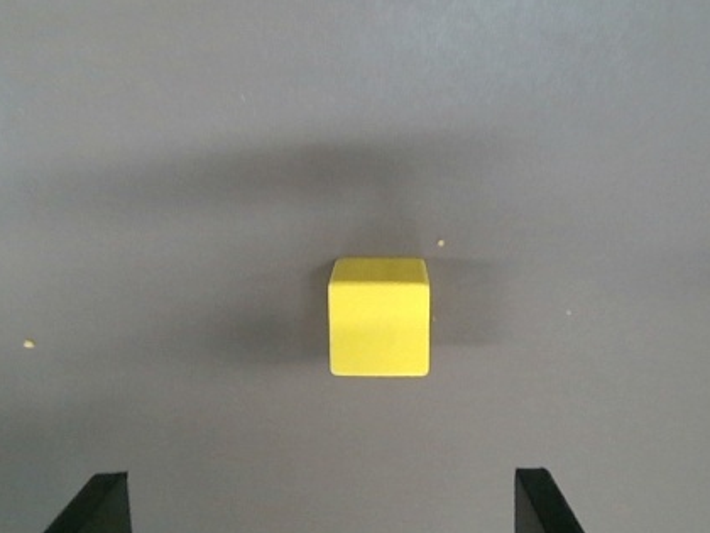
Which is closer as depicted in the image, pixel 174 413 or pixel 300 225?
pixel 300 225

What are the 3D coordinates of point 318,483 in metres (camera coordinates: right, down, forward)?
(-0.022, 0.131, 0.400)

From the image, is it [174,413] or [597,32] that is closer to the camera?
[597,32]

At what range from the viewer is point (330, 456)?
394 millimetres

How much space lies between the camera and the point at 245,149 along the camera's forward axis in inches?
13.63

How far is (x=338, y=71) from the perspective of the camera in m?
0.33

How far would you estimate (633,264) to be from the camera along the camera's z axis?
1.145 feet

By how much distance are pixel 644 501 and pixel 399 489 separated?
0.15 m

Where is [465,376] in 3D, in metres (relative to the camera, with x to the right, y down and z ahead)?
(0.063, 0.062, 0.374)

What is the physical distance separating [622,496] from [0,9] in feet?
1.44

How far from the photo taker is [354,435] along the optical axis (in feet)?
1.28

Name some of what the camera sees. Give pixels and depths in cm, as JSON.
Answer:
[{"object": "block", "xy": [379, 317], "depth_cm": 32.2}]

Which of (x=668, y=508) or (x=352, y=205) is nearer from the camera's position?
(x=352, y=205)

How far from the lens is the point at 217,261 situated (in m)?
0.36

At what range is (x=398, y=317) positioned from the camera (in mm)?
320

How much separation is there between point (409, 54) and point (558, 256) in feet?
0.43

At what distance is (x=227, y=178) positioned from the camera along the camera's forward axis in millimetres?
351

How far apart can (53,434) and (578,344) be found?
1.038 ft
